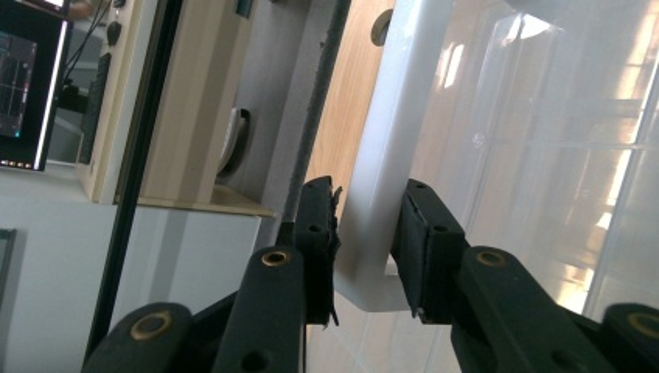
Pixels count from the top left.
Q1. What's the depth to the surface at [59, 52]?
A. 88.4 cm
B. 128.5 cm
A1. B. 128.5 cm

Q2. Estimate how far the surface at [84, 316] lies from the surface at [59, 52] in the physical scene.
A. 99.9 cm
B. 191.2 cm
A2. A. 99.9 cm

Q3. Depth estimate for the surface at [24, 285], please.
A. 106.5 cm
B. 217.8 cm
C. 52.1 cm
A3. A. 106.5 cm

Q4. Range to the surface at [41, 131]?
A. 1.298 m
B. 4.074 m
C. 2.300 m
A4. A. 1.298 m

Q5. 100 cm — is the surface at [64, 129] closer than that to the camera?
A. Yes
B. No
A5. B. No

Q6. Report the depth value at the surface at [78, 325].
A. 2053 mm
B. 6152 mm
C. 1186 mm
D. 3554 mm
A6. C. 1186 mm

